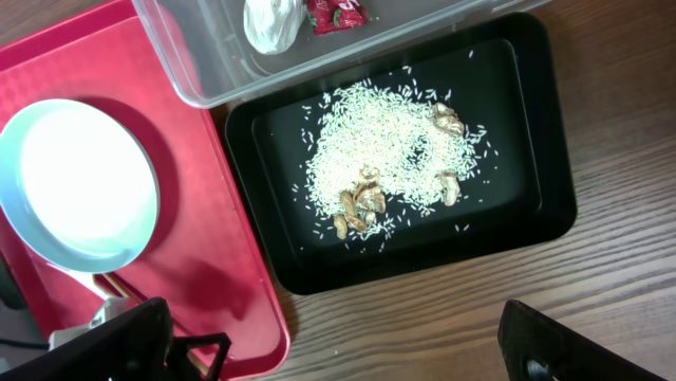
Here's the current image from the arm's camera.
Do you know how wide the black tray @ [501, 80] is? Answer: Side to side, the width of the black tray @ [501, 80] is about 19.7 centimeters.
Before I go further, how long is the black tray @ [501, 80]? Answer: In real life, the black tray @ [501, 80] is about 27.8 centimeters long.
